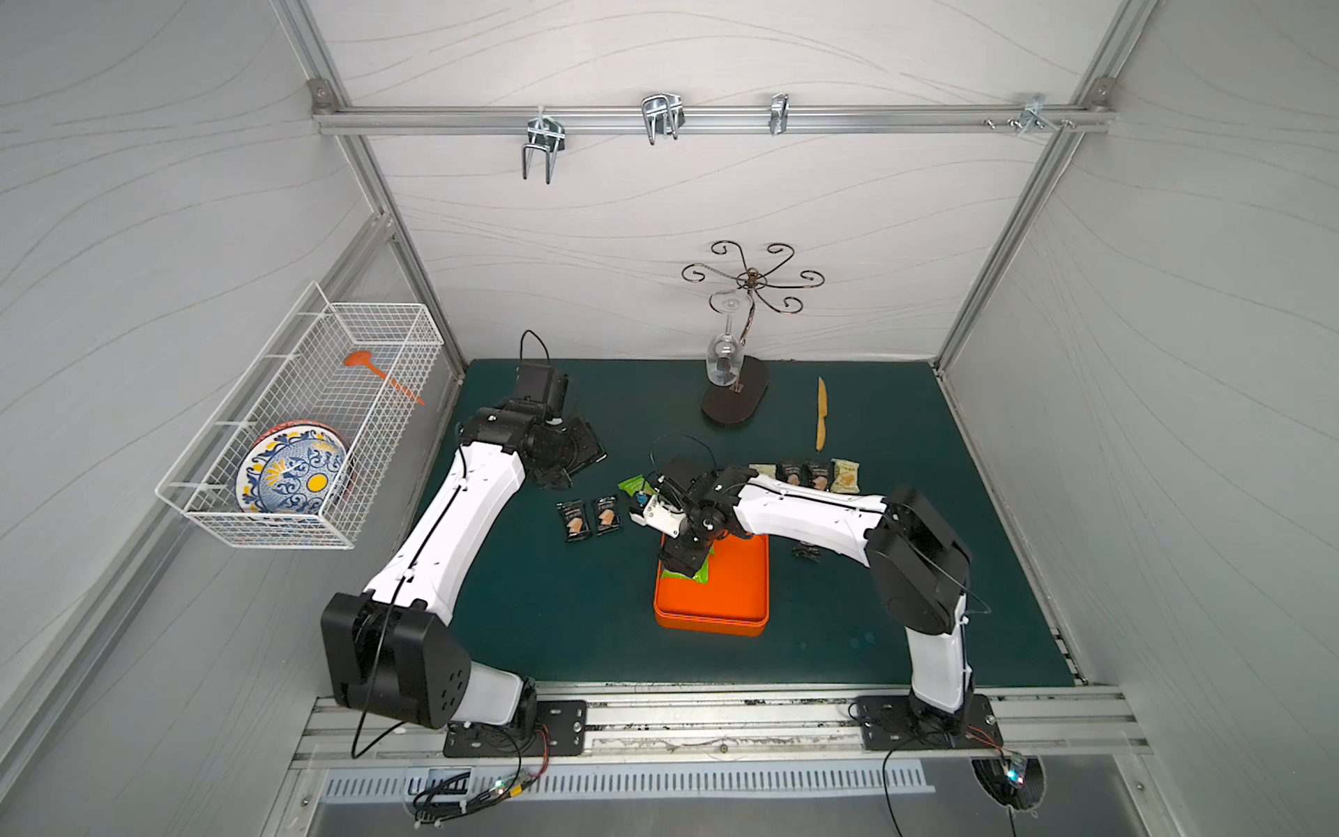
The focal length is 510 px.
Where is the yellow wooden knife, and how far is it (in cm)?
(822, 401), 116.5 cm
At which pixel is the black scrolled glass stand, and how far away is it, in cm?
(733, 405), 115.5 cm
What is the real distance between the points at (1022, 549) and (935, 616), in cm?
65.3
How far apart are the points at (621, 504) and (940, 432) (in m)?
0.70
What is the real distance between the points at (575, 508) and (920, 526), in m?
0.65
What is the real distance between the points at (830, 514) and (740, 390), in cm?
63.1
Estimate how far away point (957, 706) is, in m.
0.63
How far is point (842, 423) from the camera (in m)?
1.12
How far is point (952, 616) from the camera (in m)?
0.51
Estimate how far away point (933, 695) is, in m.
0.63
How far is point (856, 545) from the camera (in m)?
0.52
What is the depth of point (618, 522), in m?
0.95
